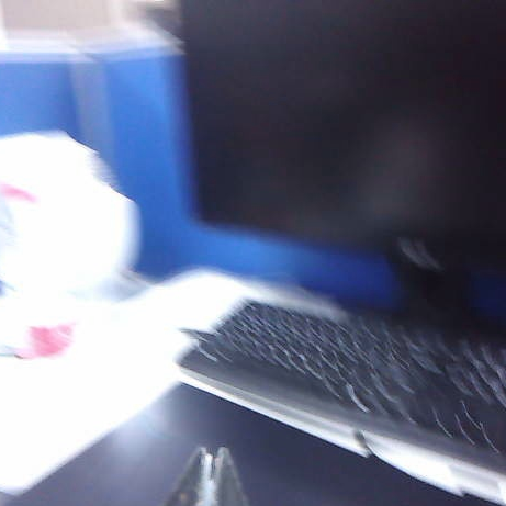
The keyboard located at (496, 403) right of the gripper?
Answer:
yes
How much reach is still needed along the approach axis to get level with the keyboard located at (496, 403)?
Answer:
about 25.5 cm
